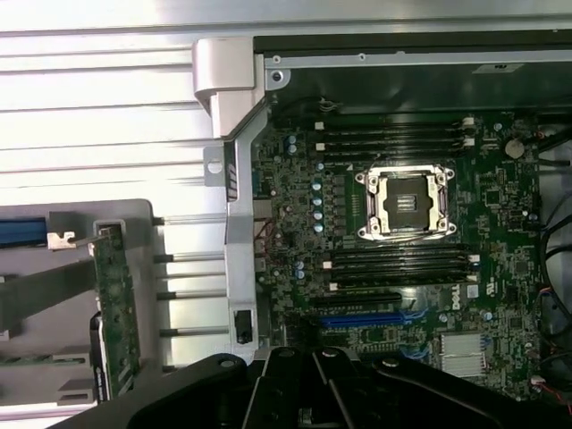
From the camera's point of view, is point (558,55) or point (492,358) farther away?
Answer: point (492,358)
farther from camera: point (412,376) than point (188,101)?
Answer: no
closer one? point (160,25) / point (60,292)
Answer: point (60,292)
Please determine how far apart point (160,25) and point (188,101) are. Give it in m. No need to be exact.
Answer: 0.08
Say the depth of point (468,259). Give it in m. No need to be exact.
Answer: 0.35
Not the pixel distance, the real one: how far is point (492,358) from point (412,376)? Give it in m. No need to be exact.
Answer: 0.34
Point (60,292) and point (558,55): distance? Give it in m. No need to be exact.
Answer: 0.41
